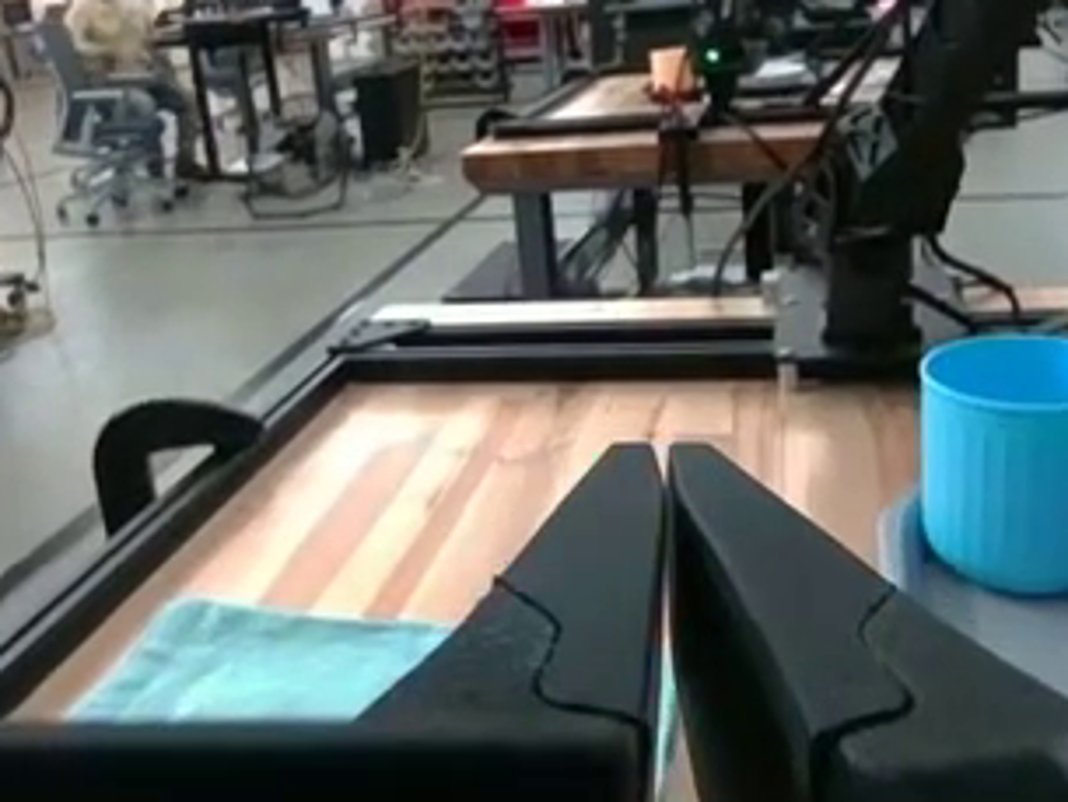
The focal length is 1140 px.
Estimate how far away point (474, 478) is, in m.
0.661
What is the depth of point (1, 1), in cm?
533.5
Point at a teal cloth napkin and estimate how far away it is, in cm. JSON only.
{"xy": [232, 663], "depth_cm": 48.4}
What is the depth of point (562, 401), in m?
0.761
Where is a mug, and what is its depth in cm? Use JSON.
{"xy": [1020, 457], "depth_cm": 45.5}
